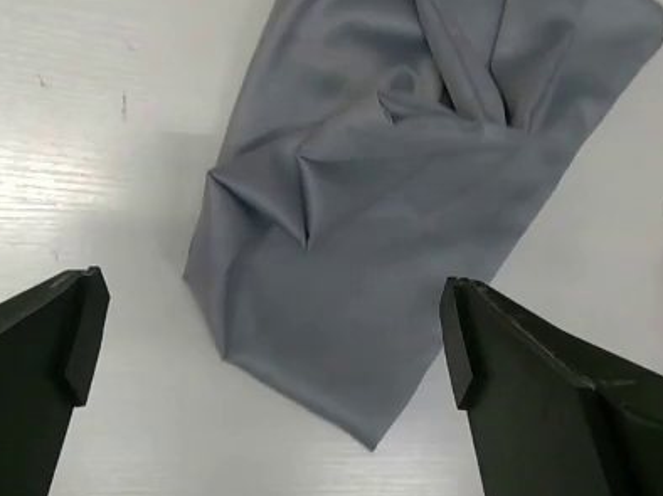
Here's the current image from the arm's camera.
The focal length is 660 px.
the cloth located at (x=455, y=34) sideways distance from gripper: Right by 10 cm.
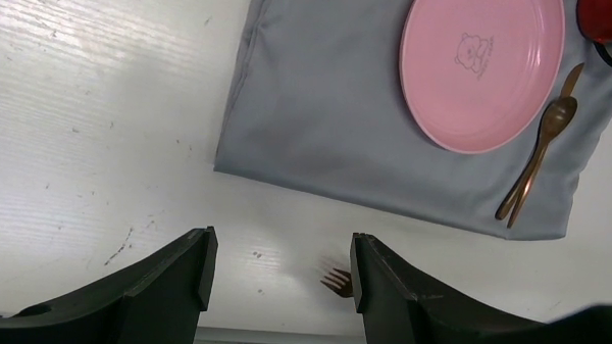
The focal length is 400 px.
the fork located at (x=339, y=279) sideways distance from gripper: Right by 5 cm.
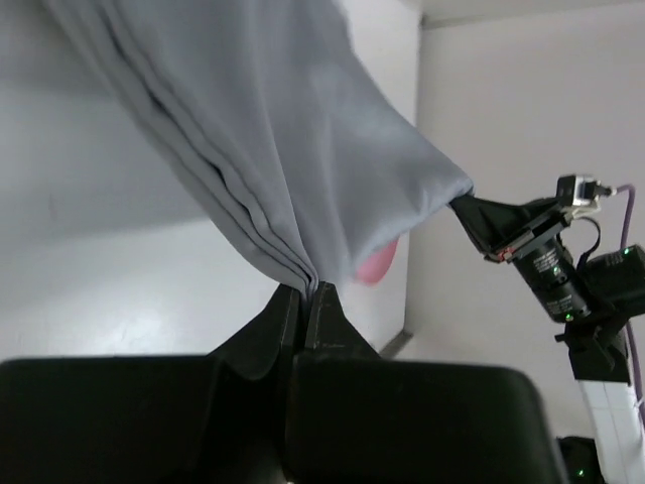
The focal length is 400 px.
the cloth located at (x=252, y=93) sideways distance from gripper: Left by 3 cm.
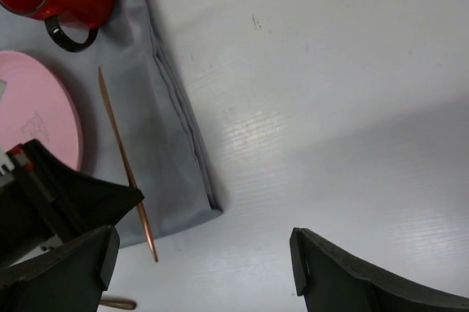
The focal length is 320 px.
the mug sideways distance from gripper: Left by 12 cm.
